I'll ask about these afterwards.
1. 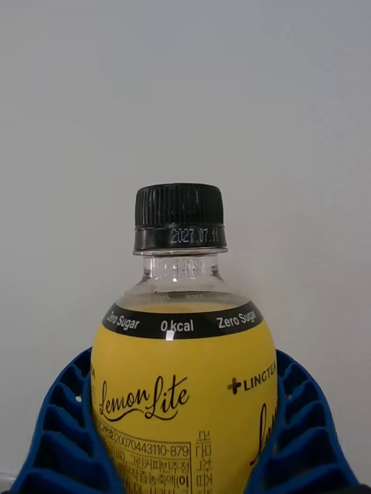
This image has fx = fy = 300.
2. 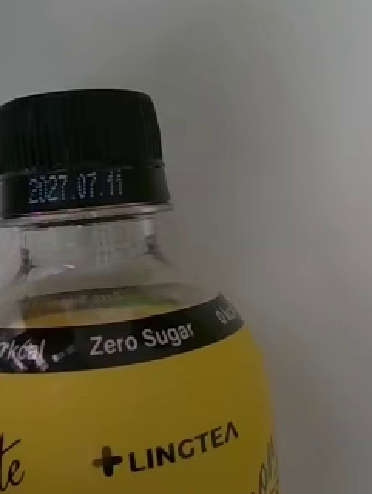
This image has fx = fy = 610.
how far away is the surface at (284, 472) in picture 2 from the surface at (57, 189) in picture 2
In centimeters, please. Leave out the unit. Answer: 10.4
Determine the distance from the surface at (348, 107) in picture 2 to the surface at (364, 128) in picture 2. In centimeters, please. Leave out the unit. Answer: 0.7
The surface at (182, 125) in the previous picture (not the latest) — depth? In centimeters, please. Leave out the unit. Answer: 20.2
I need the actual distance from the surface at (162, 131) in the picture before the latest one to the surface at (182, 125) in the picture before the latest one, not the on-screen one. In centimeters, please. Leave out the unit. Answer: 1.4
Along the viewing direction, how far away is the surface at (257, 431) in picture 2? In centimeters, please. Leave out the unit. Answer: 10.2
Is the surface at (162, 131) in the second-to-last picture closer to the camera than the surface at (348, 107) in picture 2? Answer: No
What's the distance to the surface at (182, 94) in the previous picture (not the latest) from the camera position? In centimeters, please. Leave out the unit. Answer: 20.1
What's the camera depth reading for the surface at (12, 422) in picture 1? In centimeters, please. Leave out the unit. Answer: 26.3
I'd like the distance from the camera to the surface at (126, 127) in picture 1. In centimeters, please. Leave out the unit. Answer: 21.1
